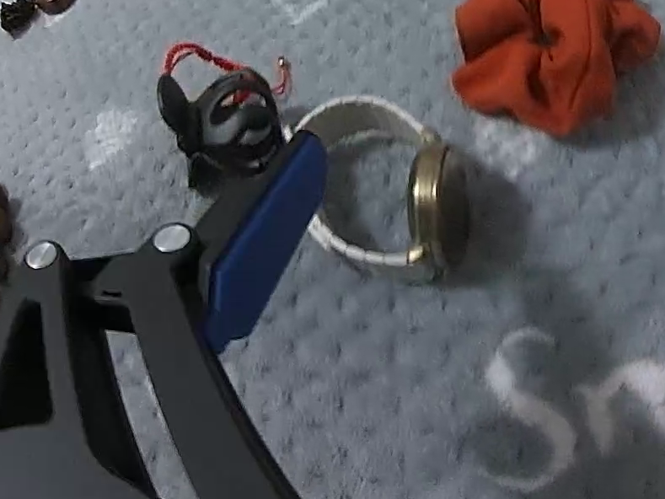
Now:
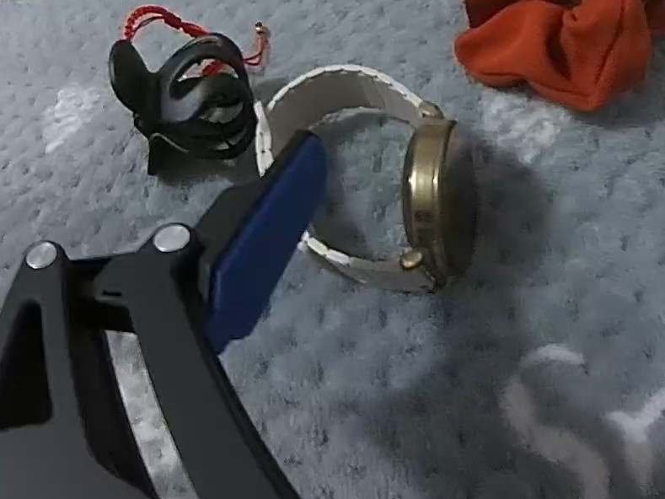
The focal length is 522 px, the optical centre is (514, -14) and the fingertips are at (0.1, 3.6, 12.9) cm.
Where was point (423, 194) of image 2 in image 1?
[423, 203]
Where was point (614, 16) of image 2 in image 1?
[582, 58]
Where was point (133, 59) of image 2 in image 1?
[175, 90]
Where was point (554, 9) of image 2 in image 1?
[534, 49]
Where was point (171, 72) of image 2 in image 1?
[210, 102]
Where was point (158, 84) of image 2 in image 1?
[198, 112]
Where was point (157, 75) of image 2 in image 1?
[196, 104]
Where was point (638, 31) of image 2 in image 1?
[602, 71]
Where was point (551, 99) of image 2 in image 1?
[533, 125]
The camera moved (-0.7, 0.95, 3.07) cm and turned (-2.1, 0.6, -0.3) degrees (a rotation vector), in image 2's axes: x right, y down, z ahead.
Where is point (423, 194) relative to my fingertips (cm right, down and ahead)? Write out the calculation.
Same point in image 1: (423, 203)
Lens distortion: too large to triangulate
Depth by eye ≈ 11.4 cm
Right of the camera ≈ -2.1 cm
Down from the camera ≈ 4.9 cm
From the fingertips = (right, down, depth) - fingertips = (-2.1, 4.9, 11.4) - (0.1, 3.6, 12.9) = (-2.2, 1.3, -1.5) cm
If I closed now, would that point be between the fingertips? maybe
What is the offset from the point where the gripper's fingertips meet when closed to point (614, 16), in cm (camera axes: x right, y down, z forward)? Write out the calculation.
Same point in image 1: (582, 58)
Lens distortion: small
With the camera's turn undone = (582, 58) rotated by (2.1, -0.6, 0.3) degrees = (576, 39)
Shift in x = 576 - 614 = -38 px
Pixels from centre = 576 - 514 = 62 px
Depth = (focal length × move right - pixels from centre × move ahead) / shift = (522 × (-0.7) - 62 × 3.07) / (-38) = (-365.4 - 190.34) / (-38) = -555.74 / (-38) = 14.6 cm
Right of the camera = (x - centre x) × depth / focal length = (614 - 514) × 14.6 / 522 = 2.8 cm
Down from the camera = (y - centre y) × depth / focal length = (16 - (-14)) × 14.6 / 522 = 0.8 cm
From the fingertips = (right, down, depth) - fingertips = (2.8, 0.8, 14.6) - (0.1, 3.6, 12.9) = (2.7, -2.8, 1.7) cm
If I closed now, would that point be between the fingertips? no
